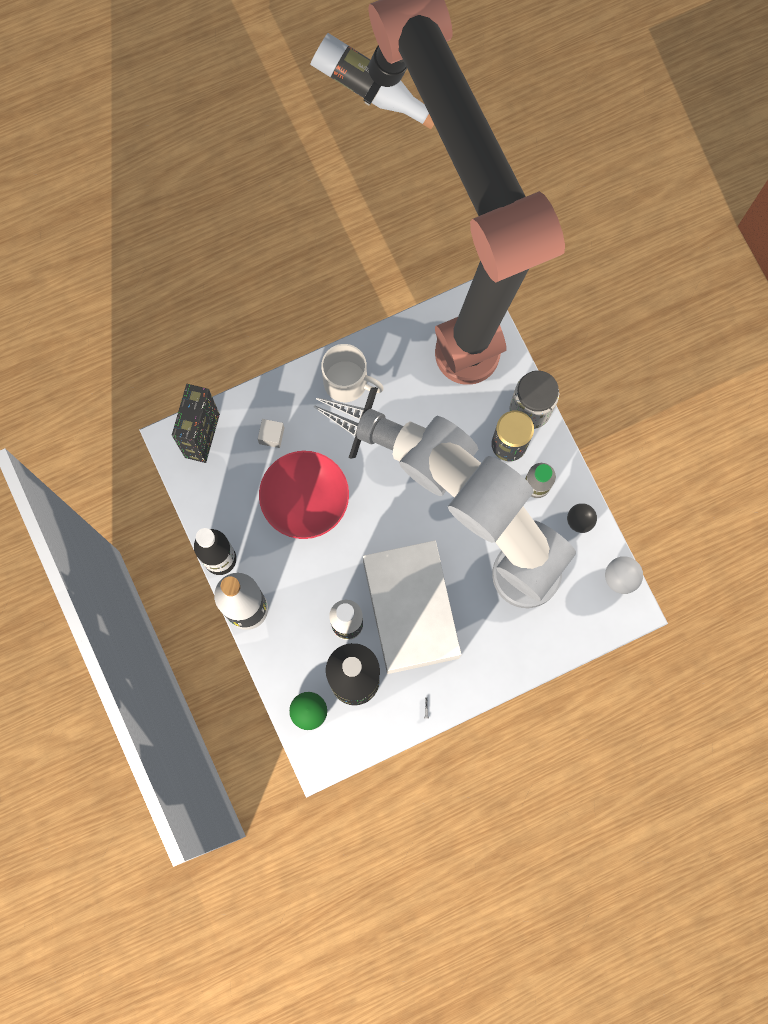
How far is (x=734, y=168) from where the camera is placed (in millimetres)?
3683

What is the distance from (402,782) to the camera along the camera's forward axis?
3384 mm

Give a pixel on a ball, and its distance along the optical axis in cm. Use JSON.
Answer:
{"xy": [308, 710], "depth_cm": 245.2}

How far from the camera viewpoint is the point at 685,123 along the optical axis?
370.6 centimetres

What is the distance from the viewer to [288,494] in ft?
8.489

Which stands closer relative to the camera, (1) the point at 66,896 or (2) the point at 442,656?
(2) the point at 442,656

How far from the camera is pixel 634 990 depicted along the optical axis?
10.820 feet

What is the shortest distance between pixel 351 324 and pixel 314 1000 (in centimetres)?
163.8

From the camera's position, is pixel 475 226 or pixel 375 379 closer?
pixel 475 226

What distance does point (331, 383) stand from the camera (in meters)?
2.528

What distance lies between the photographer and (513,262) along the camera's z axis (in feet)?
6.253

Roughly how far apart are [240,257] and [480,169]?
5.746 feet

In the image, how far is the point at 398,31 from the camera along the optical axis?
211.8cm

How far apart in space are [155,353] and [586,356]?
108.7 cm

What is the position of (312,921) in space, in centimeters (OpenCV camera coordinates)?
(-16.7, 95.8, 332.3)

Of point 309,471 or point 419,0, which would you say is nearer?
point 419,0

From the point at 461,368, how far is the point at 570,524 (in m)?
0.341

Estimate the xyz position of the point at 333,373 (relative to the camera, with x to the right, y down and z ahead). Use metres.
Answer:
(-0.094, -0.257, 2.631)

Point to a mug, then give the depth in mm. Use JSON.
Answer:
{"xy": [346, 373], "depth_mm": 2631}
